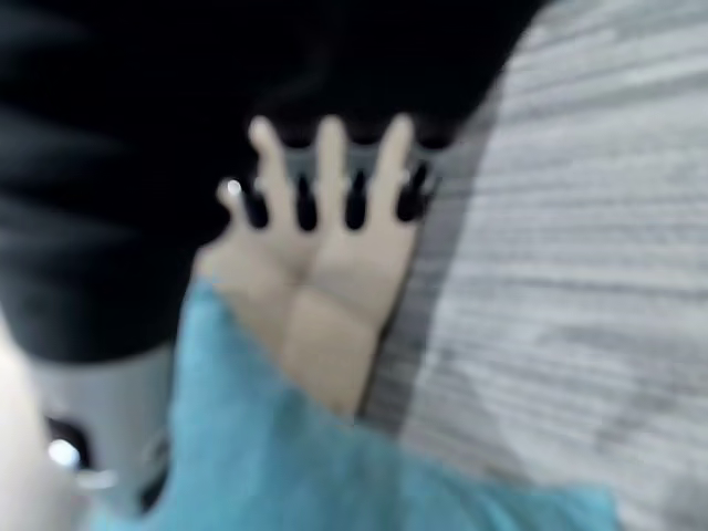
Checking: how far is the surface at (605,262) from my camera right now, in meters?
The surface at (605,262) sits 0.317m from the camera.

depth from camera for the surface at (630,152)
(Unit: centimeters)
Seen from the camera, the surface at (630,152) lies at a depth of 34.1cm.

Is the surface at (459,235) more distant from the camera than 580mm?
no

